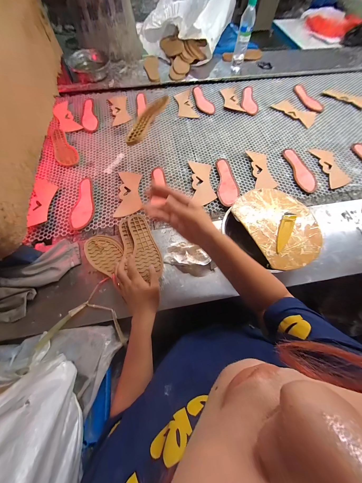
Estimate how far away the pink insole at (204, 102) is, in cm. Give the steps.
Edges: (193, 89), (213, 114)
Real size ≈ 15.8 cm
Apparent size = √((213 - 193)² + (114 - 89)²) = 32 px
Focal length ≈ 170 px
Depth = focal length · real size / apparent size = 170 · 15.8 / 32 = 83.9 cm
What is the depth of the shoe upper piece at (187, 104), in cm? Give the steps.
Edges: (182, 91), (192, 118)
Real size ≈ 14.0 cm
Apparent size = √((192 - 182)² + (118 - 91)²) = 29 px
Depth = focal length · real size / apparent size = 170 · 14.0 / 29 = 82.1 cm
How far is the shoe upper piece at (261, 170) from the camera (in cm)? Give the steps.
Edges: (257, 152), (266, 188)
Real size ≈ 14.5 cm
Apparent size = √((266 - 257)² + (188 - 152)²) = 37 px
Depth = focal length · real size / apparent size = 170 · 14.5 / 37 = 66.6 cm
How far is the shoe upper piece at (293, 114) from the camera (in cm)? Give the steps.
Edges: (273, 104), (311, 126)
Real size ≈ 21.2 cm
Apparent size = √((311 - 273)² + (126 - 104)²) = 44 px
Depth = focal length · real size / apparent size = 170 · 21.2 / 44 = 81.9 cm
